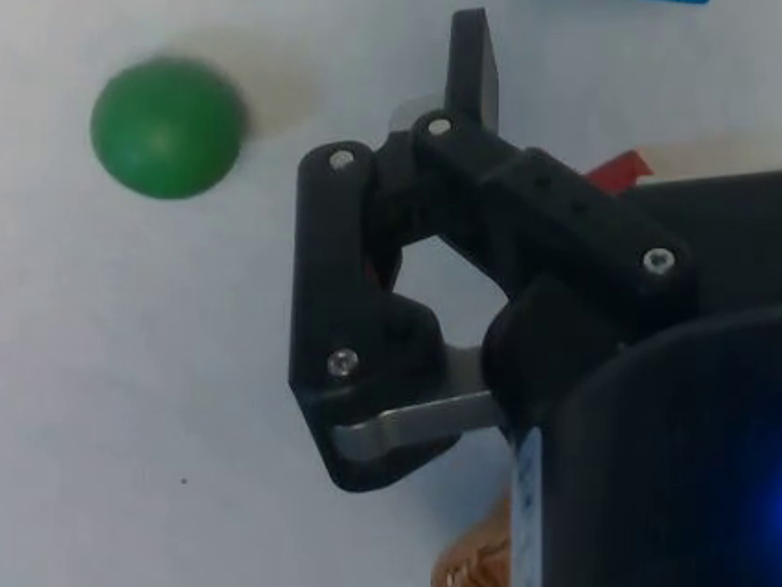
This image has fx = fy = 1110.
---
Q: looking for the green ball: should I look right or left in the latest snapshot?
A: left
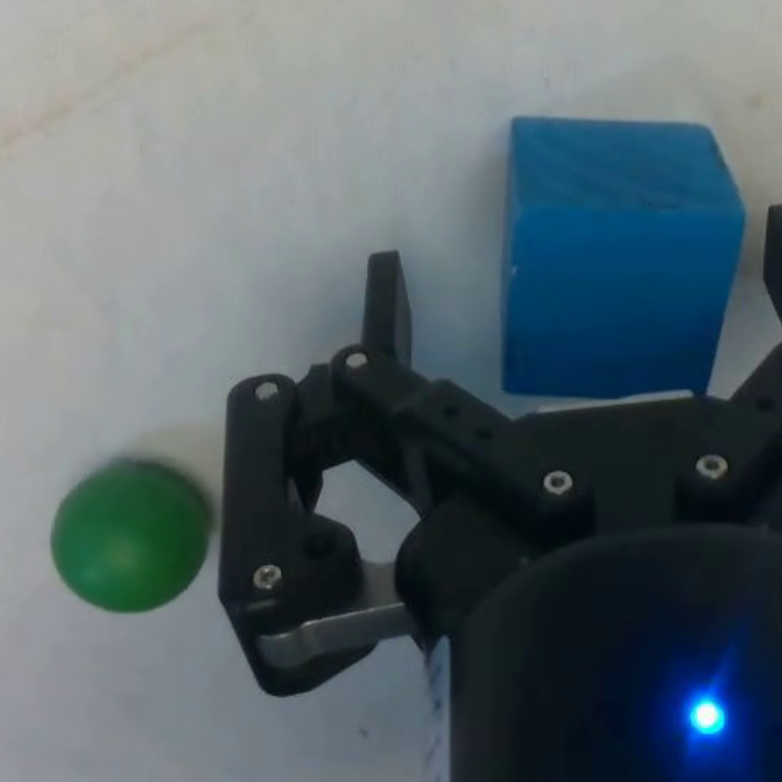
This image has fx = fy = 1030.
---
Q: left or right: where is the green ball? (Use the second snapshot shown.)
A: left
